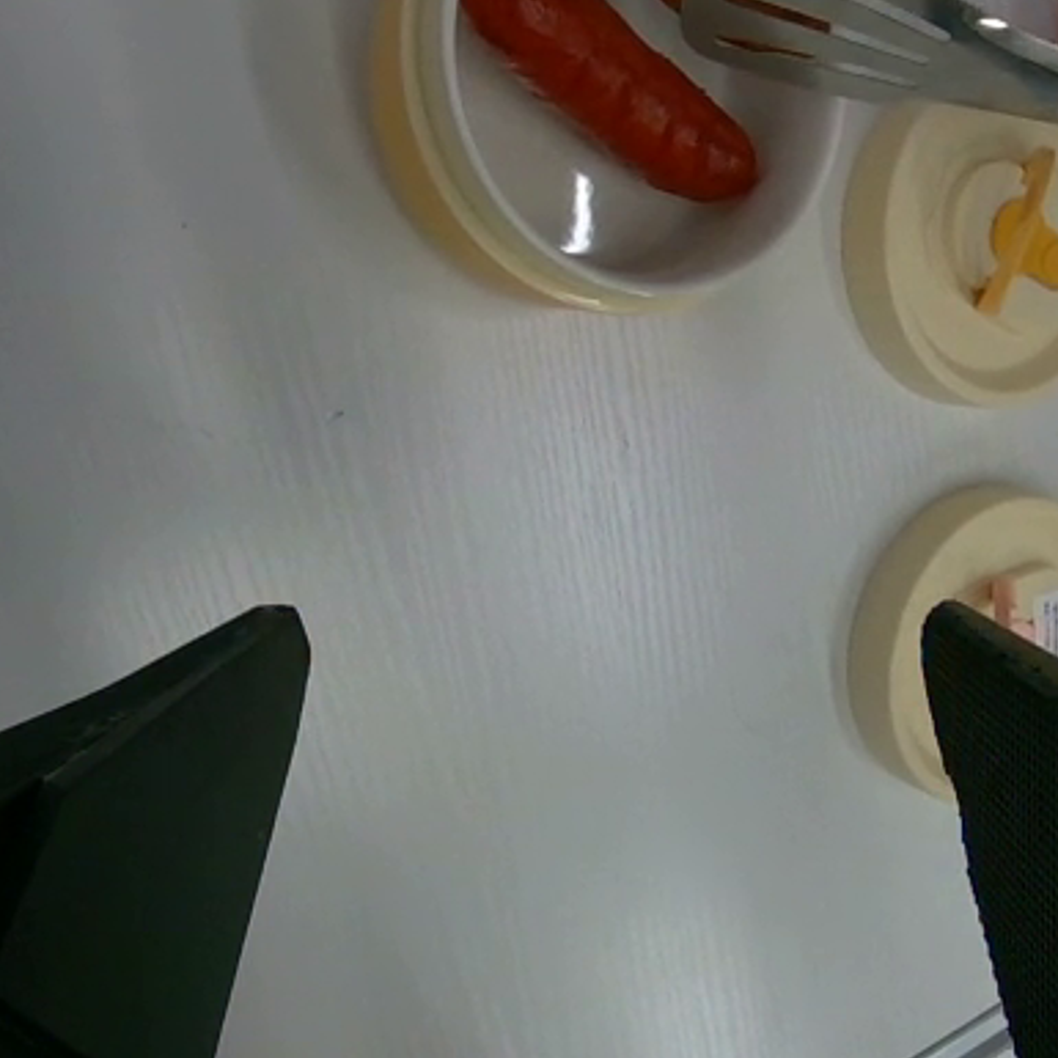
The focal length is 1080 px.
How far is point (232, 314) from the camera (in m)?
0.267
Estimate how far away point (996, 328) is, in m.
0.366
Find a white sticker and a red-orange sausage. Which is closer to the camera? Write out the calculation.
White sticker: at (1056, 608), depth ~ 39.3 cm
Red-orange sausage: at (531, 4), depth ~ 23.6 cm
Depths: 23.6 < 39.3
Closer to the camera: red-orange sausage
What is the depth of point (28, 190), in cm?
24.3
